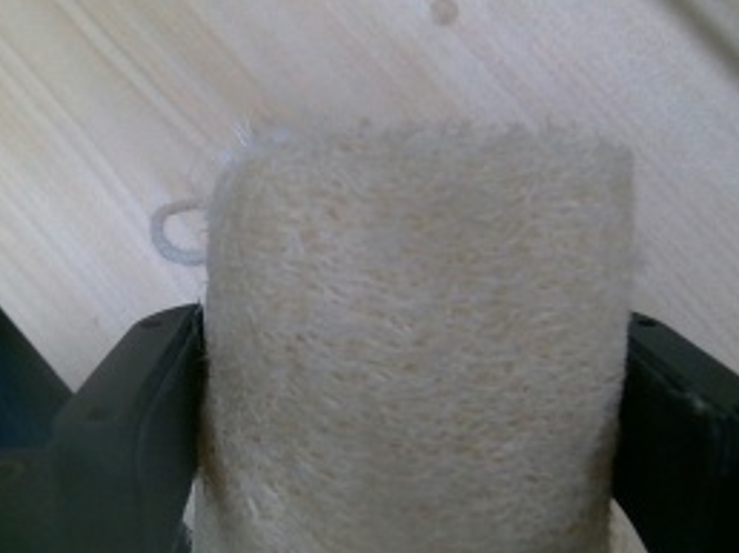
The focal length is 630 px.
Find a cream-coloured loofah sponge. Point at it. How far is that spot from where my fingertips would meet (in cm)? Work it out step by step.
Where the fingertips would meet: at (383, 345), depth ≈ 11.2 cm
Cream-coloured loofah sponge: at (422, 247), depth ≈ 7.1 cm
Ahead = object depth − fingertip depth = 7.1 − 11.2 = -4.1 cm
Right of the fingertips ≈ 0.1 cm
Down from the fingertips ≈ -1.3 cm
Distance = √(ahead² + right² + down²) = √((-4.1)² + 0.1² + (-1.3)²) = 4.3 cm
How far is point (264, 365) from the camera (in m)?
0.076
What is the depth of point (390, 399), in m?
0.073
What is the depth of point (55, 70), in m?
0.173
